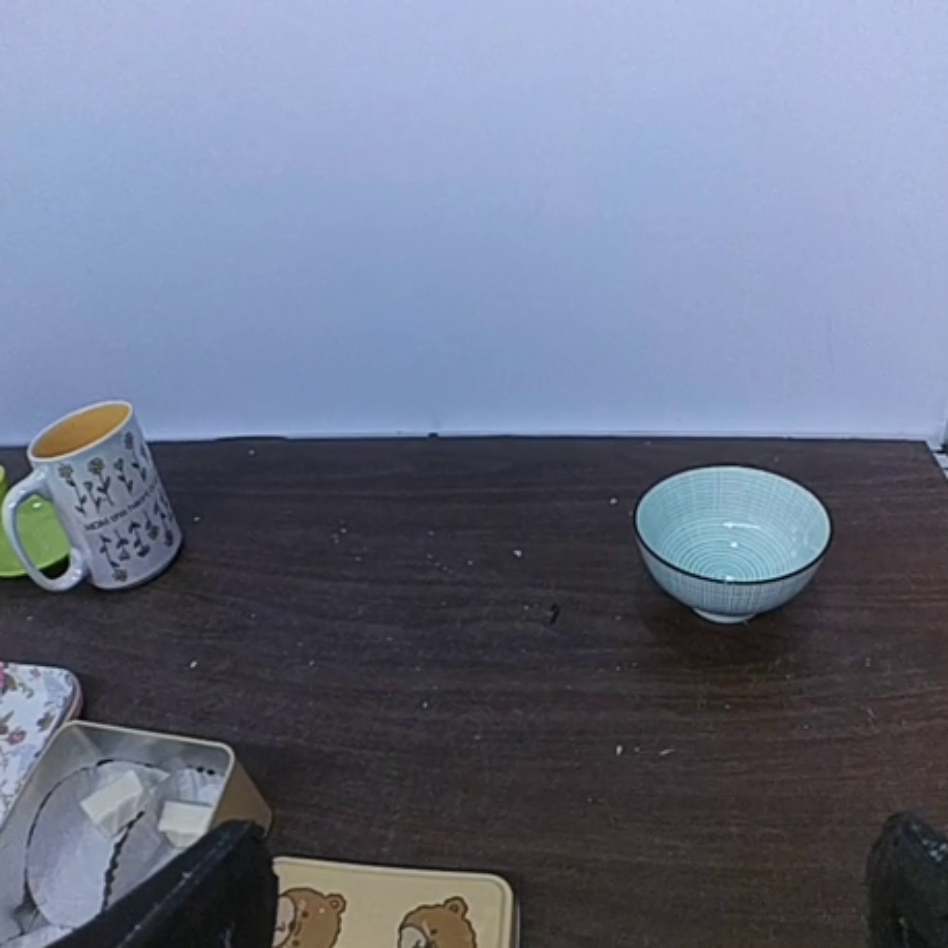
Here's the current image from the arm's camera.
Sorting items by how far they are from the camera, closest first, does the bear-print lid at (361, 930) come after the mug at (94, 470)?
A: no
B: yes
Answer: A
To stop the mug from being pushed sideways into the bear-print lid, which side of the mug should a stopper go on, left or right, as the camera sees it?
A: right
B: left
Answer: A
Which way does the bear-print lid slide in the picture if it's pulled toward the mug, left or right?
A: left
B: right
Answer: A
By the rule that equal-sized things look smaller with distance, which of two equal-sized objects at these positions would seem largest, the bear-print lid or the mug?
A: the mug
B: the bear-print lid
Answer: B
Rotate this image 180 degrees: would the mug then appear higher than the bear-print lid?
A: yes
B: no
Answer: B
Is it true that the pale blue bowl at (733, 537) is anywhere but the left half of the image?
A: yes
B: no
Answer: A
